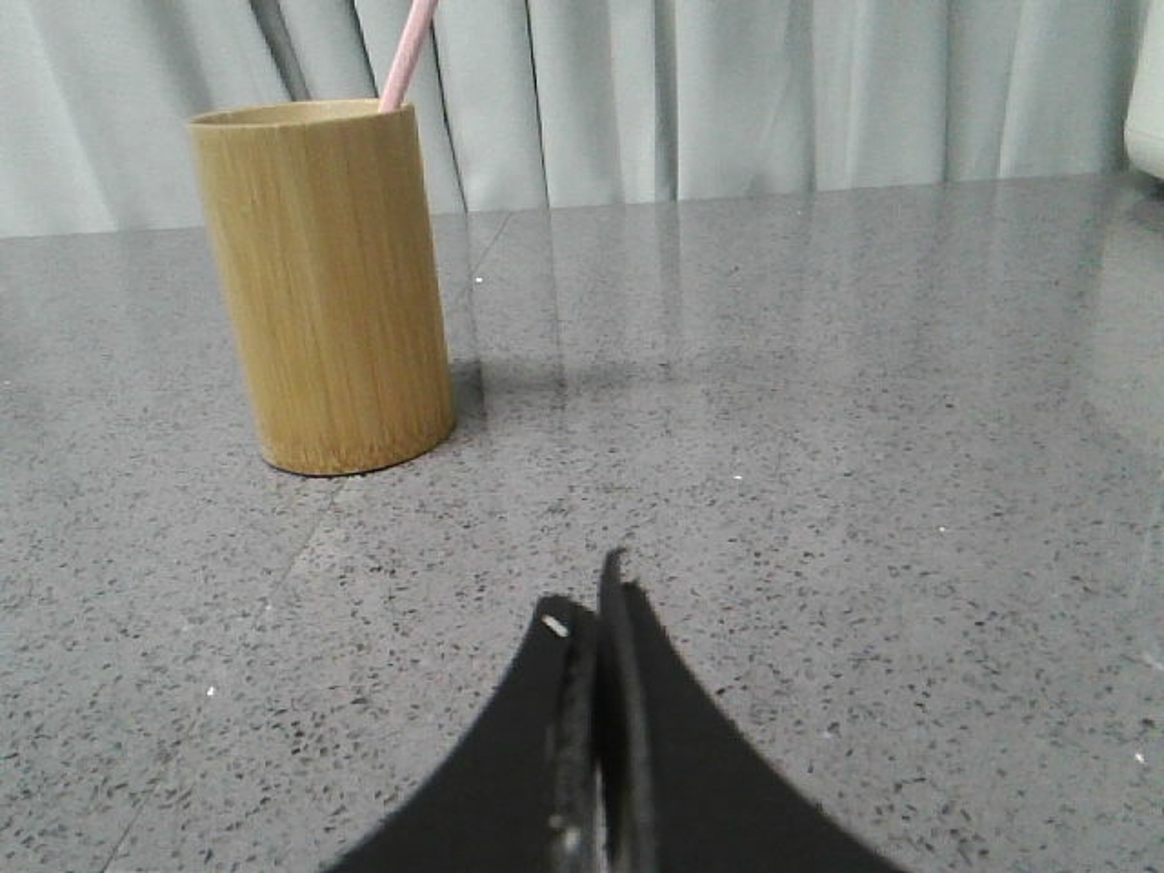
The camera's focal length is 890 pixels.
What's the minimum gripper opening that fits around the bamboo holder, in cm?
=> 7.6 centimetres
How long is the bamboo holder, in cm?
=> 14.9 centimetres
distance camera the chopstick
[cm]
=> 31.3 centimetres
